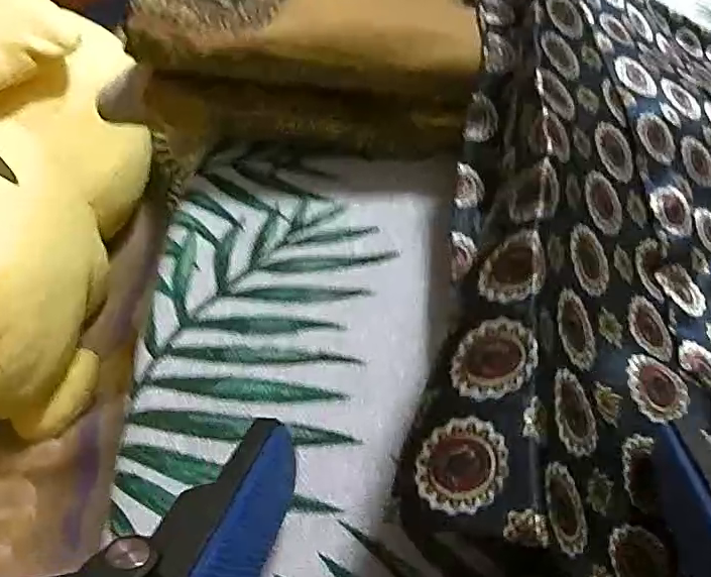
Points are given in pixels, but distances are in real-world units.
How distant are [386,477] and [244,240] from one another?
83 millimetres

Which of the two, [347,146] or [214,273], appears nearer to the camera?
[214,273]

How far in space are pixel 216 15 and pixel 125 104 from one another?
53 mm

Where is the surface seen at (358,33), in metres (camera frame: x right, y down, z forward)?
(-0.001, -0.076, 0.176)

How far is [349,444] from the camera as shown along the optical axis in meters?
0.137

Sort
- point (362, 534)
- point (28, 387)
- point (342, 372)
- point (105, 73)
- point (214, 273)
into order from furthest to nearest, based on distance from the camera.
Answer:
1. point (105, 73)
2. point (28, 387)
3. point (214, 273)
4. point (342, 372)
5. point (362, 534)

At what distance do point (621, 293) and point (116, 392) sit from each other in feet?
1.235

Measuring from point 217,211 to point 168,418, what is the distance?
0.235ft

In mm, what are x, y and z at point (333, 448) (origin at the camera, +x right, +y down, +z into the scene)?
(-6, 35, 136)

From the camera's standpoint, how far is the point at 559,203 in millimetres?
135

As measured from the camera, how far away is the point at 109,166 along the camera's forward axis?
1.547ft

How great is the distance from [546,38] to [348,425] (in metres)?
0.118

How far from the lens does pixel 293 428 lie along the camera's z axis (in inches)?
5.50

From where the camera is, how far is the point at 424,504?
3.99 inches

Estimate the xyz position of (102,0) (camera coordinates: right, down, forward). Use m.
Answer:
(-0.424, -0.448, 0.868)

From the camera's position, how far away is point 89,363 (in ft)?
1.391

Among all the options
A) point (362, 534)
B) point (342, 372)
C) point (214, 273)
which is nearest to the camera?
point (362, 534)

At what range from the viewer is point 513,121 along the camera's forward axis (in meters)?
0.161

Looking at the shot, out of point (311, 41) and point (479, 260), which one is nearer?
point (479, 260)

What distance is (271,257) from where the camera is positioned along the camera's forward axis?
0.576ft

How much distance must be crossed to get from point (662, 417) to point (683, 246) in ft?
0.197

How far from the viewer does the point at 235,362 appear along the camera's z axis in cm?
15.2
